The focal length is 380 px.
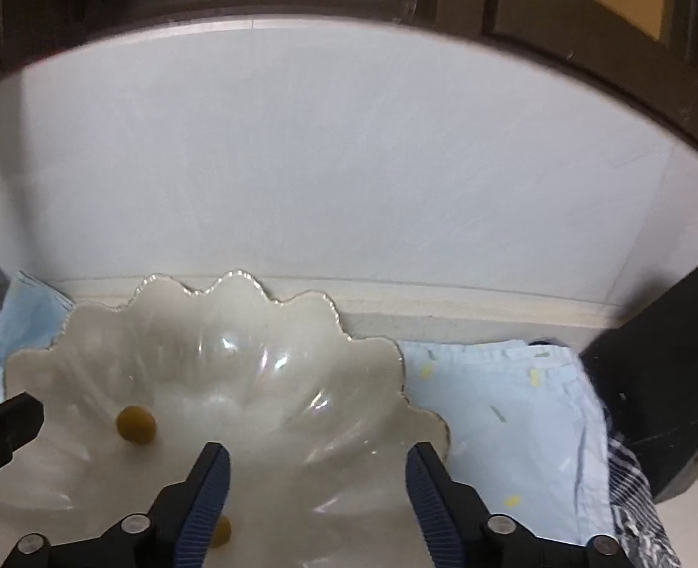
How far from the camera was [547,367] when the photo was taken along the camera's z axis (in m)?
0.28

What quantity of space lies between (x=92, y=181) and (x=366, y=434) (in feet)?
0.83

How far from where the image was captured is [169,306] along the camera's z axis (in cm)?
25.5

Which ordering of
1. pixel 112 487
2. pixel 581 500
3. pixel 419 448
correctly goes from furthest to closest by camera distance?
pixel 581 500, pixel 112 487, pixel 419 448

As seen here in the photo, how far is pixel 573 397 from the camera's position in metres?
0.26

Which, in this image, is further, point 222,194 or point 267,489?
point 222,194

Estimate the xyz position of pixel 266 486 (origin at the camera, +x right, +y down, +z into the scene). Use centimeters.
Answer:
(-4.9, 12.2, 20.4)

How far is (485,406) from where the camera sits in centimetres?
26.9

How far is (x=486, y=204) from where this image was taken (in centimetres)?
26.3

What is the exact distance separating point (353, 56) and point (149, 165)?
146 millimetres

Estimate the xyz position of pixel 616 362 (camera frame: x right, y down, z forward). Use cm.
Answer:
(24.8, 6.0, 28.3)

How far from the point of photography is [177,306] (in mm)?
257

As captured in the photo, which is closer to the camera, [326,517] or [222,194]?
[326,517]

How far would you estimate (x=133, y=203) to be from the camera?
0.773 feet

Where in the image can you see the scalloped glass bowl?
(362, 367)

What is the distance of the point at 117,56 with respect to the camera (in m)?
0.17

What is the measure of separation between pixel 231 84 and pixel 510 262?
24.3 centimetres
